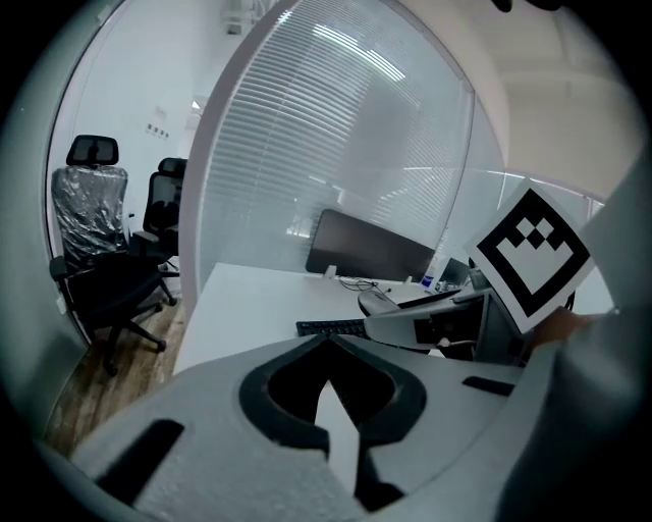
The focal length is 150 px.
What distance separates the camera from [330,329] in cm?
31.0

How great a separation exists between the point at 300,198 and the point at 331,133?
0.255 metres

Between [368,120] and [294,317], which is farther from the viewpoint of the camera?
[368,120]

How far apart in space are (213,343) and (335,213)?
479mm

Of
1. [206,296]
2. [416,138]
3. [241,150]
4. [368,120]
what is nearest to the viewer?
[206,296]

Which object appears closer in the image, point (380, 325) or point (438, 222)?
point (380, 325)

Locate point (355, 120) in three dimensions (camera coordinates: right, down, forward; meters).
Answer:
(0.104, -0.507, 0.440)

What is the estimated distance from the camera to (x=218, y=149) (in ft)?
1.109

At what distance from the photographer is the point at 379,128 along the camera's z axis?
1.577 ft

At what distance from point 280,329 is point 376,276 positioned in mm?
545

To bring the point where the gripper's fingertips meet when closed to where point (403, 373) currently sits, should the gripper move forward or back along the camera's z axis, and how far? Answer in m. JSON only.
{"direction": "back", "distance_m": 0.057}

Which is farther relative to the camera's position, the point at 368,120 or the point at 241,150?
the point at 368,120

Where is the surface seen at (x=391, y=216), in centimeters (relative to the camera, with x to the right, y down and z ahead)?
(29.9, -20.0, 66.0)

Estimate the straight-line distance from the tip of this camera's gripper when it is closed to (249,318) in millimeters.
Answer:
262

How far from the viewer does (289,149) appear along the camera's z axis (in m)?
0.416

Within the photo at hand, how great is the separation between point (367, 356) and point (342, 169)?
22.53 inches

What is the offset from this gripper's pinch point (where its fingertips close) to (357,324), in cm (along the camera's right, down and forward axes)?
(6.7, 10.5, 24.7)

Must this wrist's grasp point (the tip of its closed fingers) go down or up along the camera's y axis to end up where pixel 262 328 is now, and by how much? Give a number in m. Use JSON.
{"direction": "down", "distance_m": 0.085}

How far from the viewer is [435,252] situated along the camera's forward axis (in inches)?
34.60

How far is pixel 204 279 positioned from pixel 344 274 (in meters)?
0.538

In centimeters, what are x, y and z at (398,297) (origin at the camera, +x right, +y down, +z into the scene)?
(33.0, 16.9, 65.3)

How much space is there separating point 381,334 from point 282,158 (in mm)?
520

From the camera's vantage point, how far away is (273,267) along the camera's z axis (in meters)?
0.536

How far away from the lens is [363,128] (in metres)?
0.462

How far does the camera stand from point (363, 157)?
0.508 meters

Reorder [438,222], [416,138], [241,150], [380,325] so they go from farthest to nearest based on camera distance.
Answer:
[438,222] → [416,138] → [241,150] → [380,325]

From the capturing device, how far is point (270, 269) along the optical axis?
20.78 inches
